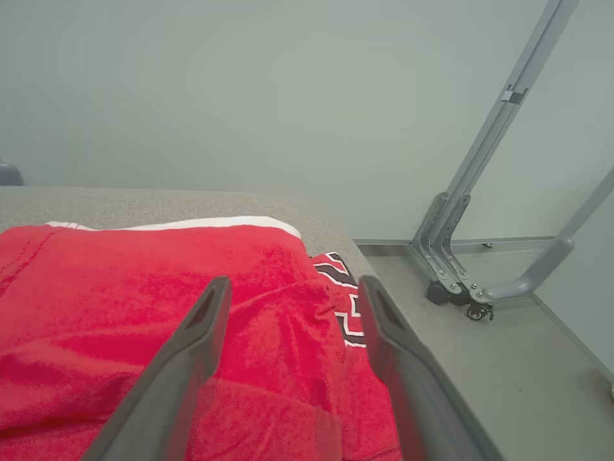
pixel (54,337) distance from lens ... 9.8 cm
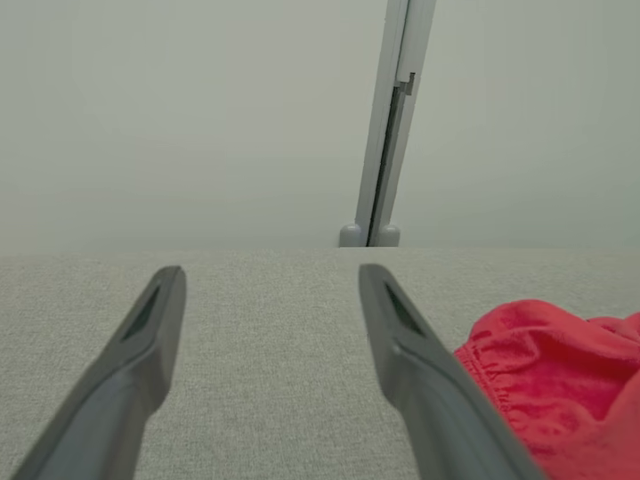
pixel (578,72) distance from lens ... 75.2 cm
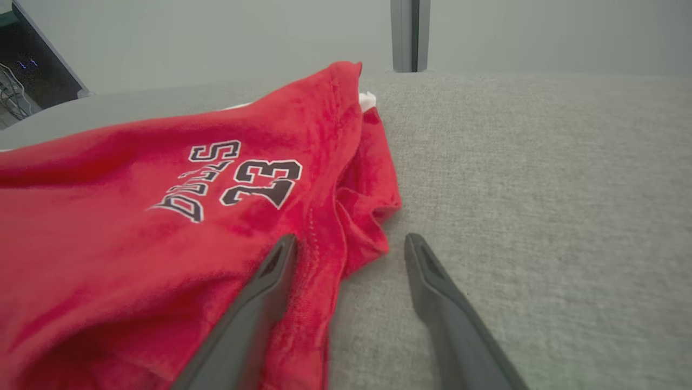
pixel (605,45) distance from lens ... 40.4 cm
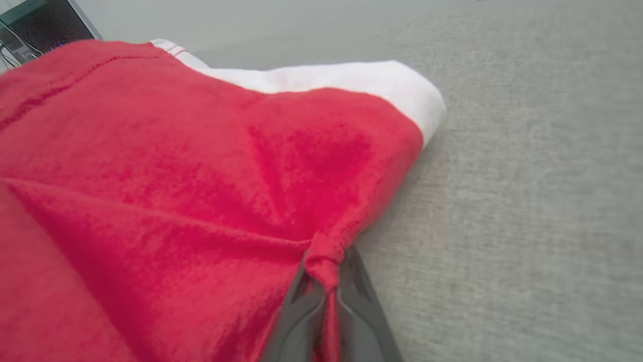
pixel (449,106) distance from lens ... 14.4 cm
